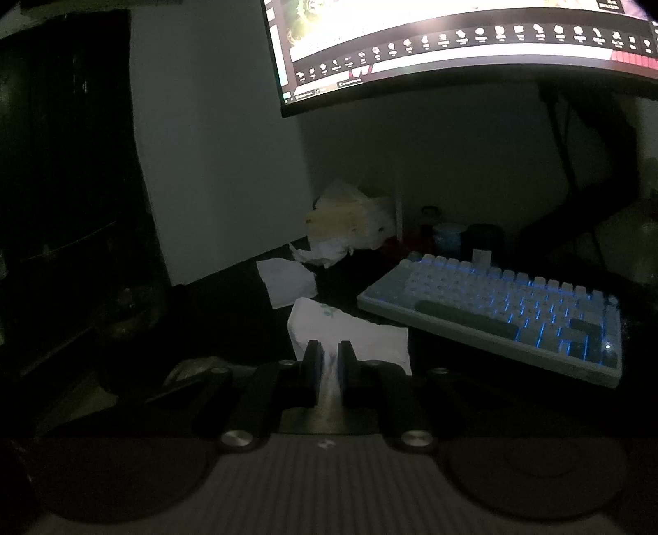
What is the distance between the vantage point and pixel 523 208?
42.2cm

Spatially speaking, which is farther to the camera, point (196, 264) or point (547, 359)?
point (196, 264)

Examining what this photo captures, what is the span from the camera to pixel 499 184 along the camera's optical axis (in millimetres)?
436

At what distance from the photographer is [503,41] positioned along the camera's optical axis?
0.17 metres

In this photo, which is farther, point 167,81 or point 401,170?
point 167,81

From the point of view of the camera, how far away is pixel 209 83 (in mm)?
790

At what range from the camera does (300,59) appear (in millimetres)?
316

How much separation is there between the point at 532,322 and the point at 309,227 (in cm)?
40.6

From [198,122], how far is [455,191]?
2.895ft

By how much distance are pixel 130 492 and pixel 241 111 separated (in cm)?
90.9

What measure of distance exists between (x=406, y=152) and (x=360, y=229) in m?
0.19

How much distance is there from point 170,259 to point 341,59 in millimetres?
1024

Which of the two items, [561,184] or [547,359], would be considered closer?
[547,359]

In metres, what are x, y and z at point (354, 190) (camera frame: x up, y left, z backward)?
(0.151, -0.045, -0.512)

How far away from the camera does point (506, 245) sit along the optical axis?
408 mm

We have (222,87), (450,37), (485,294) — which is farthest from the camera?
(222,87)

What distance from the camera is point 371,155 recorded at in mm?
581

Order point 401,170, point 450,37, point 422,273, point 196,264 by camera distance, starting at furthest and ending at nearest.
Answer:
1. point 196,264
2. point 401,170
3. point 422,273
4. point 450,37

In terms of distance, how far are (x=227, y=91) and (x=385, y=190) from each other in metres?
0.59

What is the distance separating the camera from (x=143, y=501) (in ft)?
0.11

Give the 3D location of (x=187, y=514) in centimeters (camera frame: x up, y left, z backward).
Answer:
(-3.7, 2.2, -3.4)

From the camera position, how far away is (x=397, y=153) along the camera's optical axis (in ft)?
1.78

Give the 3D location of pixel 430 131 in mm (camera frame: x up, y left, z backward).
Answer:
(263, -182, -482)
